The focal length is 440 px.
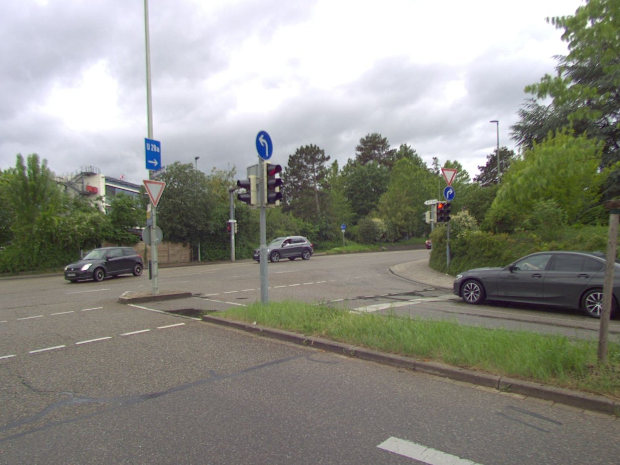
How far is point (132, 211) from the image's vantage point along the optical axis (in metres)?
35.6

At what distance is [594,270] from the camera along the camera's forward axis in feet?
32.0

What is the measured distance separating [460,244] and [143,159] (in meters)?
12.4

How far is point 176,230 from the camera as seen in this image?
35192 millimetres

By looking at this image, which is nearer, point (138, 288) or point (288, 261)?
point (138, 288)

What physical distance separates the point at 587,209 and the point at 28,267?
32970 millimetres

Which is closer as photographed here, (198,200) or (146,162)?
(146,162)

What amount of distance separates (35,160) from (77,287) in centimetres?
1516

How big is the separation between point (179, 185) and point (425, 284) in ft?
81.0

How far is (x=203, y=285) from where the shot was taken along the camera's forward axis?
17.5 m

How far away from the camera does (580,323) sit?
351 inches

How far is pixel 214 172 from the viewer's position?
4503 cm

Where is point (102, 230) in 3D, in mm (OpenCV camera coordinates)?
(-14749, -170, 31486)

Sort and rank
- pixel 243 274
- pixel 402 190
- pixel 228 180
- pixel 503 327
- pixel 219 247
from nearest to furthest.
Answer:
1. pixel 503 327
2. pixel 243 274
3. pixel 219 247
4. pixel 228 180
5. pixel 402 190

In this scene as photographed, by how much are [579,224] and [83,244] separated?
3162cm

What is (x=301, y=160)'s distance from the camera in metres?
60.3

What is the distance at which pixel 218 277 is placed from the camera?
21674mm

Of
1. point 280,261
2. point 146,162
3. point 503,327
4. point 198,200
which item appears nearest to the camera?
point 503,327

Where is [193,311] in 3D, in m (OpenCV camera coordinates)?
(-2.91, 1.91, 11.02)

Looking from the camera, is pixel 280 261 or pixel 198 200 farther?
pixel 198 200

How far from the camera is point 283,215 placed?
61.3 metres

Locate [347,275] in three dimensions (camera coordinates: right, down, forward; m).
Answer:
(1.80, 1.98, 20.88)

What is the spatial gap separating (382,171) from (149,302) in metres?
69.7
